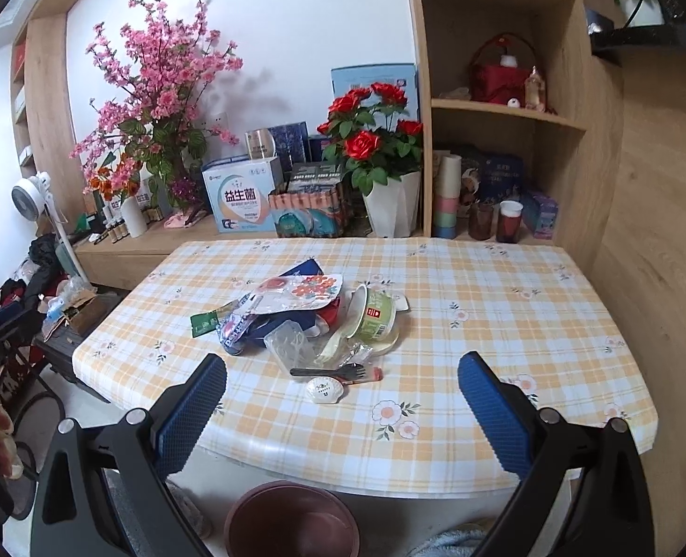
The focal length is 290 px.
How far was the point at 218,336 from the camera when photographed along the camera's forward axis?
507mm

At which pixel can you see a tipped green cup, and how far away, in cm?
(376, 317), 41.9 cm

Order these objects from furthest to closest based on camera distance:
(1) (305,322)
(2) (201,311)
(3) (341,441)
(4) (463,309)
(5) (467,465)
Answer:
(2) (201,311) > (4) (463,309) > (1) (305,322) > (3) (341,441) > (5) (467,465)

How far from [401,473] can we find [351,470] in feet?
0.197

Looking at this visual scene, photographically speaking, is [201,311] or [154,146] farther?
[154,146]

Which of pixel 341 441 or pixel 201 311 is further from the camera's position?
pixel 201 311

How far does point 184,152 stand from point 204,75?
1.387 feet

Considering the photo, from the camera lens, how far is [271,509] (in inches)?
19.38

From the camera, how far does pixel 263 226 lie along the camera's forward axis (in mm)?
929

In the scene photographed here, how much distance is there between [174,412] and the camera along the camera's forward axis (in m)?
0.070

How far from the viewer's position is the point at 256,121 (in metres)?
1.000

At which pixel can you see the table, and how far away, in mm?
(506, 304), 498 mm

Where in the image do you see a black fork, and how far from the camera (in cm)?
[328,373], 39.2 cm

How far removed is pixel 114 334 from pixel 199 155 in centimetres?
90.8

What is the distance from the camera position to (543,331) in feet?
1.397

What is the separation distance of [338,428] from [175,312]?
0.454 metres

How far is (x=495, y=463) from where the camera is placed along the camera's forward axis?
267 millimetres

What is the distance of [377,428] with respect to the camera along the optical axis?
33.9cm

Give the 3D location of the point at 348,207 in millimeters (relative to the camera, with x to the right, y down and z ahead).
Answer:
(16, -217, 868)

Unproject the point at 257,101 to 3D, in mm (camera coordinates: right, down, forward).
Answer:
(-336, -697, 948)

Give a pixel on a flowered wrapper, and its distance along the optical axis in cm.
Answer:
(302, 295), 43.9 cm

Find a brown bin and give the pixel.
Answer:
(293, 533)
